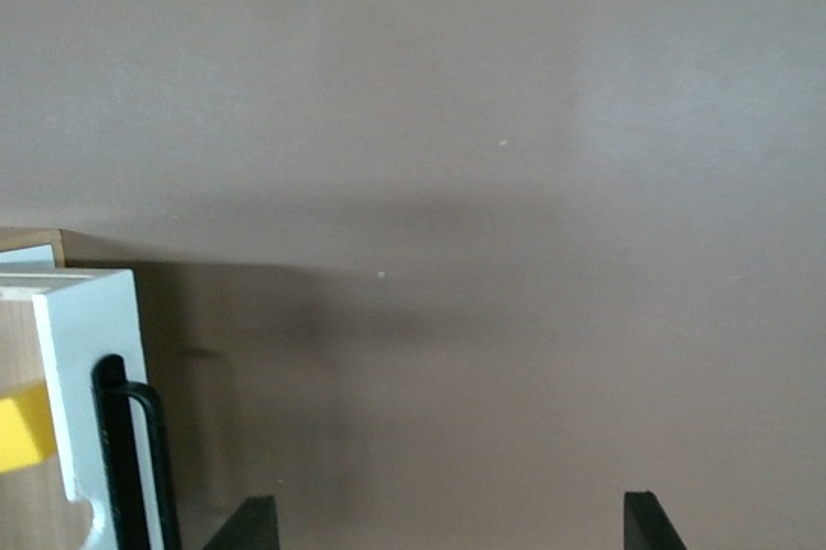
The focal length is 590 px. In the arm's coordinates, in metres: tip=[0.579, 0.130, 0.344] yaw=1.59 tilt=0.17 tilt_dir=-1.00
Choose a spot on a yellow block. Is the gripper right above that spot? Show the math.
Yellow block: at (28, 445)
Spot straight below the gripper: (534, 274)
Gap right in the picture: about -0.355 m
Gap up in the picture: about -0.101 m
Picture right, in the arm's axes = (cos(yaw), sin(yaw)) = (cos(1.59), sin(1.59)) = (-0.019, 1.000)
Picture up, in the arm's axes = (-sin(yaw), cos(yaw)) = (-1.000, -0.019)
Move = gap right * picture right + gap up * picture up = -0.355 * (-0.019, 1.000) + (-0.101) * (-1.000, -0.019) = (0.108, -0.353) m
Goal = tip + move = (0.579, 0.130) + (0.108, -0.353) = (0.687, -0.223) m
Distance to move = sqrt(0.108^2 + (-0.353)^2) = 0.369 m
Lined up (within 0.02 m)? 0.369 >= 0.02, so no
